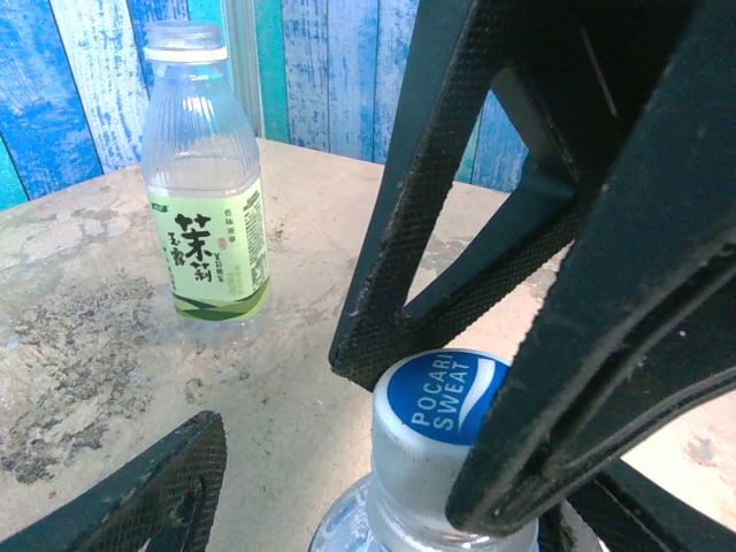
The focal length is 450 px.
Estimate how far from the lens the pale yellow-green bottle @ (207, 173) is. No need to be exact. It's about 0.24 m away.
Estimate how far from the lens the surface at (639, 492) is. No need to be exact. It's about 0.06 m away.
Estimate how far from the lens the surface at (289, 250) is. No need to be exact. It's about 0.43 m away.
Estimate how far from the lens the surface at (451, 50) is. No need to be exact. It's about 0.07 m away.
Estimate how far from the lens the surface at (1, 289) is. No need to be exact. It's about 0.36 m away.
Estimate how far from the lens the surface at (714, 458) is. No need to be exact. It's about 0.26 m away.
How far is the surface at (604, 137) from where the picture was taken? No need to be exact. Roughly 0.09 m.
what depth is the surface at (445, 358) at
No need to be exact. That's 0.09 m.
